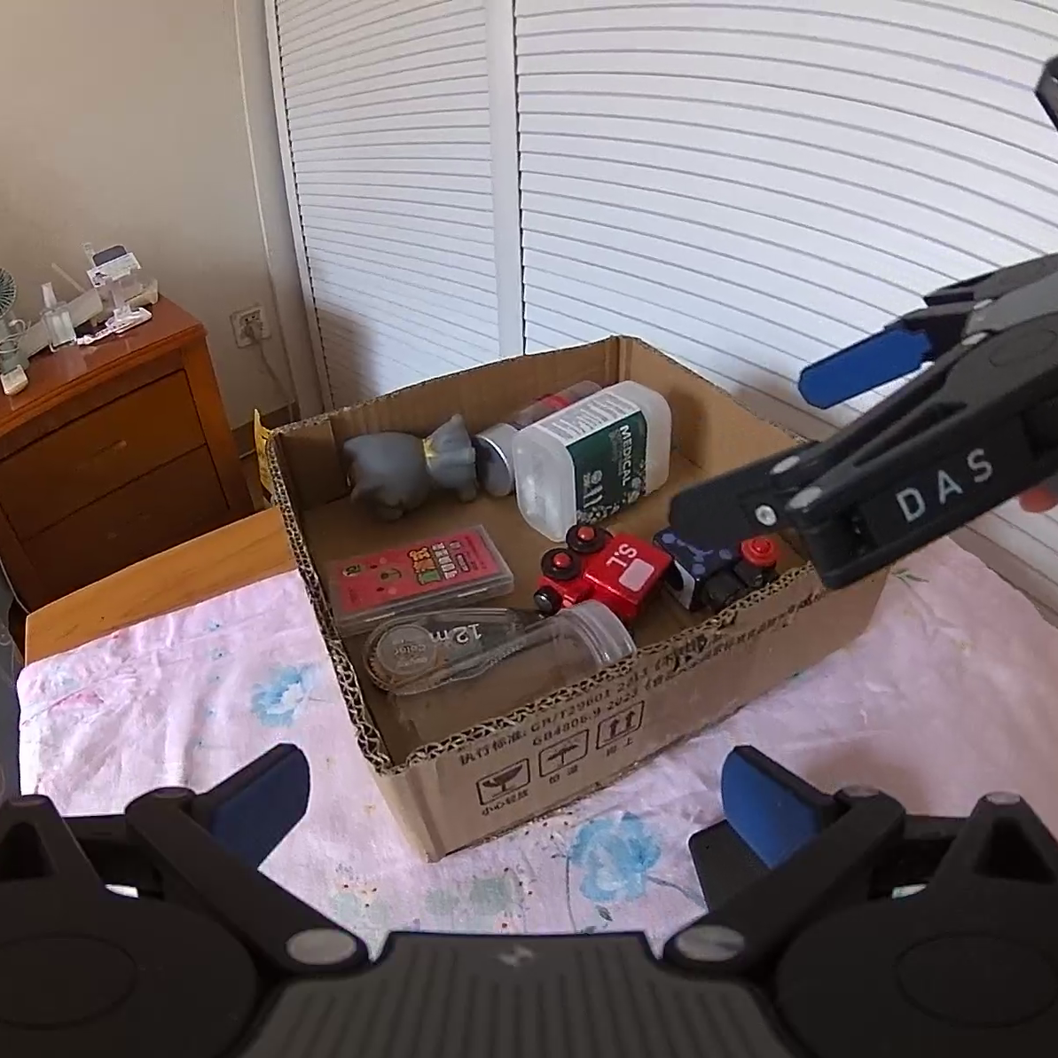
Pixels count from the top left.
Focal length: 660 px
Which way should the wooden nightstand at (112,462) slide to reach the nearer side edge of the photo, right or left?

left

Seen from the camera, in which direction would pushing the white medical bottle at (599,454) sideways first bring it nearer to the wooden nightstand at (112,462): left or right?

left

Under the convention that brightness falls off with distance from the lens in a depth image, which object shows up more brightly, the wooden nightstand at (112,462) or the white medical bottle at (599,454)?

the white medical bottle

